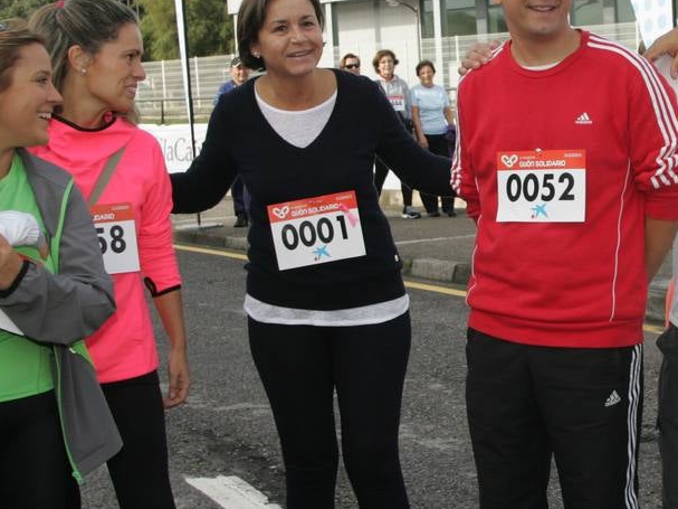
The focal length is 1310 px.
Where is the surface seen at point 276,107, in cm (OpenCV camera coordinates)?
(-18, -43, 384)

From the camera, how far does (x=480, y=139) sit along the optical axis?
356 cm

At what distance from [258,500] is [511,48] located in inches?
103

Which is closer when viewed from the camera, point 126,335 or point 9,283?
point 9,283

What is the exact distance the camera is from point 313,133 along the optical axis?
3.80 m

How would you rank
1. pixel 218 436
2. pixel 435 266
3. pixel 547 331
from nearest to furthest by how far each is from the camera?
pixel 547 331
pixel 218 436
pixel 435 266

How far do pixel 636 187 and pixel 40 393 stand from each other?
1596mm

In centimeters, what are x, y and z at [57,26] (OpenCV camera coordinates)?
(-76, -62, 361)

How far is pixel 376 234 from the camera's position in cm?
382

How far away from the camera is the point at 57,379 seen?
310 cm

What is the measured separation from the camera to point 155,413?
355 centimetres

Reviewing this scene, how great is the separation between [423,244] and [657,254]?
9627 millimetres

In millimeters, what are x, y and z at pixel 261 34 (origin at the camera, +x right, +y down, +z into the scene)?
(-219, -630, 3777)

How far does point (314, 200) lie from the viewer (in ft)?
12.4

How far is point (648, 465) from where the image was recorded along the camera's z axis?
5.62 meters

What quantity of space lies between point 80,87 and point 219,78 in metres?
41.2

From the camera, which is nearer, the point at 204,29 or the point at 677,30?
the point at 677,30

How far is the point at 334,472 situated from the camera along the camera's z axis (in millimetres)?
3987

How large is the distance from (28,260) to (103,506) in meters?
2.76

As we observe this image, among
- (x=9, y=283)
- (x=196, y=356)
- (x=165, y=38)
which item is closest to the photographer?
(x=9, y=283)

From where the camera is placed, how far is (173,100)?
46.8m

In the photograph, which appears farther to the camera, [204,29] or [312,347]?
[204,29]

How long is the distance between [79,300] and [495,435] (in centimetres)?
122
